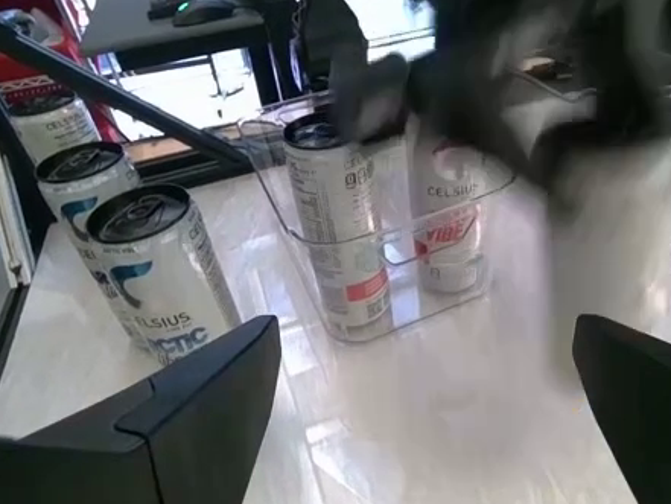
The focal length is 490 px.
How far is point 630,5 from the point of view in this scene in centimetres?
18.8

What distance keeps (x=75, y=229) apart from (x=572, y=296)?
0.997 ft

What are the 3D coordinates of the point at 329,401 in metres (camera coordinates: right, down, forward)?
(-0.003, 0.105, 0.352)

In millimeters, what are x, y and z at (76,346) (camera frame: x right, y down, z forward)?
(-216, 79, 438)

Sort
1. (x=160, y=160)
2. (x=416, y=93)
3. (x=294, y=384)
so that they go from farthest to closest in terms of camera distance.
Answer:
(x=160, y=160)
(x=294, y=384)
(x=416, y=93)

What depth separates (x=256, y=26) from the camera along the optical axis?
108.2cm

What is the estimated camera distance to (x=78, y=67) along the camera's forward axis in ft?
1.73

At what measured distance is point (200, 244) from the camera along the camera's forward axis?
0.28 metres

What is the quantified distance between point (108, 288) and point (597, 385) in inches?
10.65

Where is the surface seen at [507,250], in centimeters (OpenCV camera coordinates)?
(16.1, -0.1, 44.8)

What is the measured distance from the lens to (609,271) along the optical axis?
203 mm

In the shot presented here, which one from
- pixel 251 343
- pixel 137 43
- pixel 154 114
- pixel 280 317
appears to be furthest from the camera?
pixel 137 43

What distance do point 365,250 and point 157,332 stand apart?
141 mm

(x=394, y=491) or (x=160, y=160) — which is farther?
(x=160, y=160)

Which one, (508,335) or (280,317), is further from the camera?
(280,317)

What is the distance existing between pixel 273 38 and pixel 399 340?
92.2 cm

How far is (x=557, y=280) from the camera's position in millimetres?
217

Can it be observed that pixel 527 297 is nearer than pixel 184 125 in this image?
Yes

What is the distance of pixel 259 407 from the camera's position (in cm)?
9.5

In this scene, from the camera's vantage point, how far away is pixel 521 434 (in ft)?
1.01

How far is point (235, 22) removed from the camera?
1.07 meters

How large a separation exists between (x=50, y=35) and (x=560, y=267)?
2.34 meters

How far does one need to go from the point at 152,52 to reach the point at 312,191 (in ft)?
2.99
